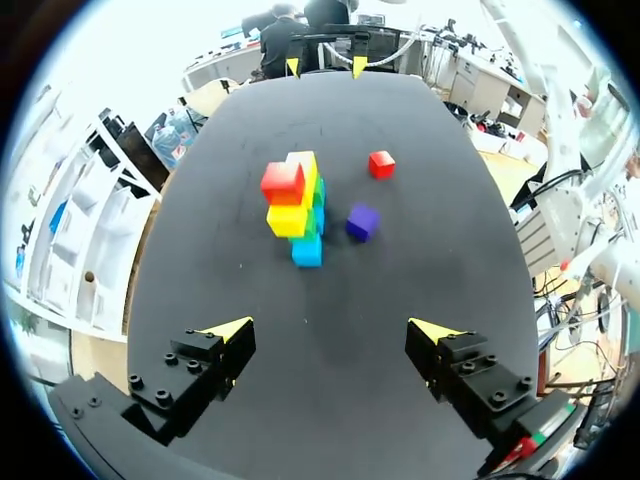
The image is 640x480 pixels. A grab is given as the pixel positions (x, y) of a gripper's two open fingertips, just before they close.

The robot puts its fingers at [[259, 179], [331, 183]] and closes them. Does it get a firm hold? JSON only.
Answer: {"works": true}

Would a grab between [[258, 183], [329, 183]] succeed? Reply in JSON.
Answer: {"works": true}

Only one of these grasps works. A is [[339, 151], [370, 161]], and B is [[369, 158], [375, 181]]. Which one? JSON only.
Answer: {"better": "B", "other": "finger_hits_object"}

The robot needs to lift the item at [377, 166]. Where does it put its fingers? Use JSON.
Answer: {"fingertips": [[357, 172], [401, 165]]}

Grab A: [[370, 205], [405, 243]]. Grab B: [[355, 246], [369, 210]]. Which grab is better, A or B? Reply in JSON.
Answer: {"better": "B", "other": "slips"}

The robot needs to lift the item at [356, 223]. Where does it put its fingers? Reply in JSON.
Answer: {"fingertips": [[362, 248], [379, 216]]}

